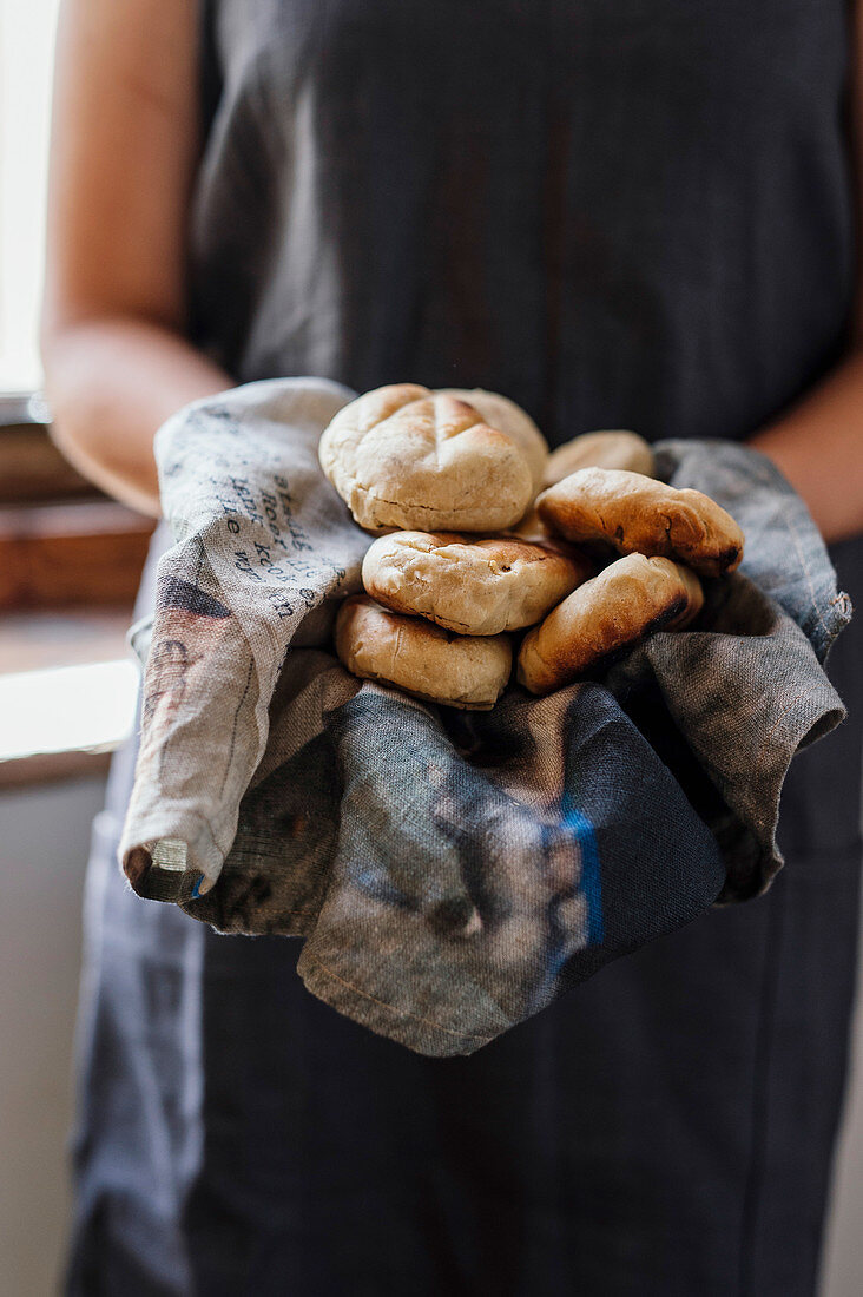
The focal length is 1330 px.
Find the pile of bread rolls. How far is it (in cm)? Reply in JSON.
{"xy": [506, 546], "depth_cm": 58.5}
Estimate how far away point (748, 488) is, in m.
0.707
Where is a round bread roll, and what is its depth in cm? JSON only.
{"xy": [472, 579], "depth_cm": 55.5}
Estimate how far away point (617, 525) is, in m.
0.586
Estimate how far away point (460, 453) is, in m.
0.592
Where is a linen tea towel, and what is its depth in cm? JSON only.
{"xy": [448, 794], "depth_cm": 53.3}
